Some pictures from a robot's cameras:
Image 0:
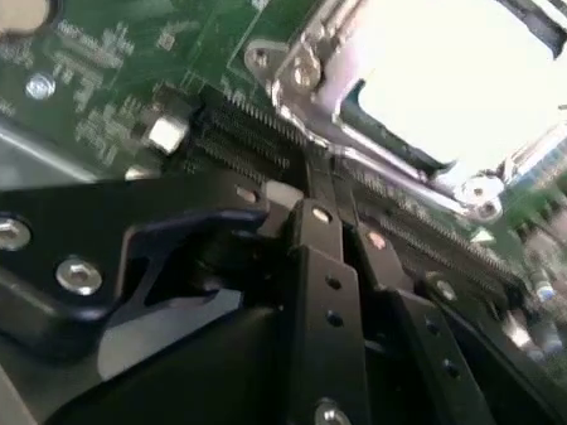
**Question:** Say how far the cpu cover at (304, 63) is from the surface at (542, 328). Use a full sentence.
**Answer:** In the real scene, the cpu cover at (304, 63) and the surface at (542, 328) are separated by 15.1 cm, point to point.

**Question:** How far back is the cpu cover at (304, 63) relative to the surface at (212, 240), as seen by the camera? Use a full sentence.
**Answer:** Along the optical axis, the cpu cover at (304, 63) is offset behind the surface at (212, 240) by 3.7 cm.

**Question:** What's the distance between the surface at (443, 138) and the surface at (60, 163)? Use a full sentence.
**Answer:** The real-world distance between the surface at (443, 138) and the surface at (60, 163) is approximately 12.3 cm.

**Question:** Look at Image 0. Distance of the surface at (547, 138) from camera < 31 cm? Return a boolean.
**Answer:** True

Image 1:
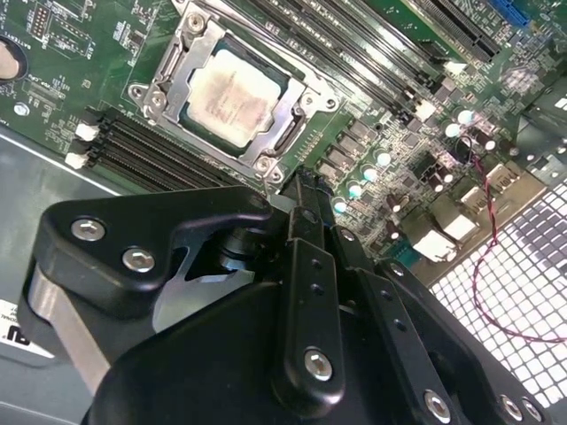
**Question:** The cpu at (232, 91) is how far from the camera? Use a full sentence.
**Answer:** The camera sees the cpu at (232, 91) at a depth of 18.8 cm.

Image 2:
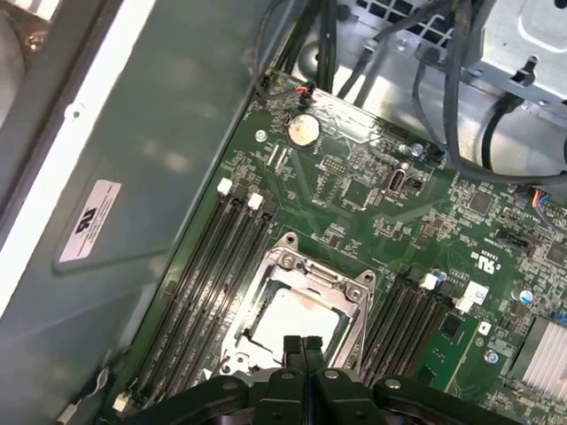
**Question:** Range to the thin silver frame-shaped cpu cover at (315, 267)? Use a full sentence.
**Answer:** The image puts the thin silver frame-shaped cpu cover at (315, 267) at a depth of 22.0 cm.

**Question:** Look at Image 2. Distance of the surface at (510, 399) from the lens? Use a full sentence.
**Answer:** In camera coordinates, the surface at (510, 399) has a depth of 22.1 cm.

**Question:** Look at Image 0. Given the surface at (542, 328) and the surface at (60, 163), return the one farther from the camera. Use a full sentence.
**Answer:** Between the surface at (542, 328) and the surface at (60, 163), the greater distance from the camera belongs to the surface at (542, 328).

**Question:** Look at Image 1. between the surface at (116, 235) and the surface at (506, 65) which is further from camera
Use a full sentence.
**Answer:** In terms of distance to the camera, between the surface at (116, 235) and the surface at (506, 65) the larger belongs to the surface at (506, 65).

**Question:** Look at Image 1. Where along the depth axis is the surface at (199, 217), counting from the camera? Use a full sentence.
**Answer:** From the lens, the surface at (199, 217) is about 9.1 cm away.

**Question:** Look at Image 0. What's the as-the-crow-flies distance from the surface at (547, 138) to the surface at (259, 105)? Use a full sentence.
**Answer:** A straight line from the surface at (547, 138) to the surface at (259, 105) would be 9.0 cm long.

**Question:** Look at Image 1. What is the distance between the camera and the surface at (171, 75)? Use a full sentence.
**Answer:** The surface at (171, 75) has a depth from the camera of 18.5 cm.

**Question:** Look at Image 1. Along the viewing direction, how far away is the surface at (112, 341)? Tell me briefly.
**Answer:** The surface at (112, 341) sits 6.3 cm from the camera.

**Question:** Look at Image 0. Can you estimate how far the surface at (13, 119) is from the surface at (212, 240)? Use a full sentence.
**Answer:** In the real scene, the surface at (212, 240) and the surface at (13, 119) are separated by 10.0 cm, point to point.

